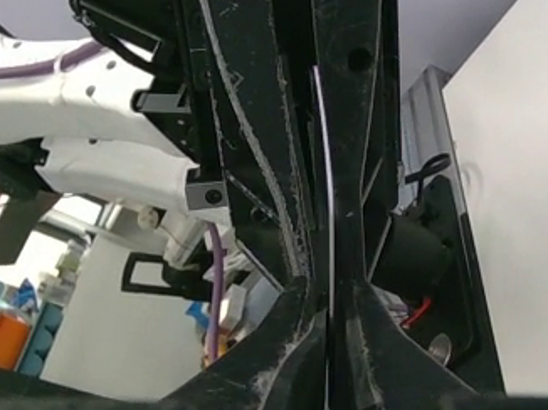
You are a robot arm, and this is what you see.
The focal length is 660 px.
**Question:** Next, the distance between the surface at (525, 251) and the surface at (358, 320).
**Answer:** 38.5 cm.

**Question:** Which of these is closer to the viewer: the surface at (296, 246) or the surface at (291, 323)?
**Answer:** The surface at (291, 323).

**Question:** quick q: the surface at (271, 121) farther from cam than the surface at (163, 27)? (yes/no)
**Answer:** No.

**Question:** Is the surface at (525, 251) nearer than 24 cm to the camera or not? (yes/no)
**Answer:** No.

